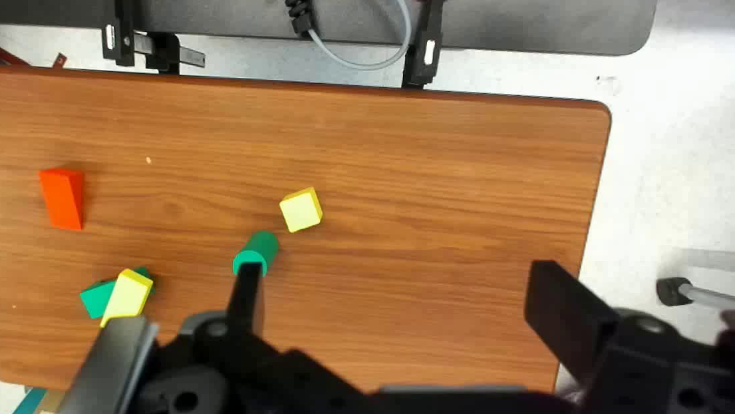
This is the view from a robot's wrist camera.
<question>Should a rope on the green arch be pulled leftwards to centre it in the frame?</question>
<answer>no</answer>
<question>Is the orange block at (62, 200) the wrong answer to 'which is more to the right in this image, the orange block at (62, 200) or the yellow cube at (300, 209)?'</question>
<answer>yes</answer>
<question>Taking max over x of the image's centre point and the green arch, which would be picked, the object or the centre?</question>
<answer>the centre</answer>
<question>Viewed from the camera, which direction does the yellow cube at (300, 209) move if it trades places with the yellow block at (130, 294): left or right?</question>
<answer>left</answer>
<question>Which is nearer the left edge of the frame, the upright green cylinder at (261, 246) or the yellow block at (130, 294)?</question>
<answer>the yellow block</answer>
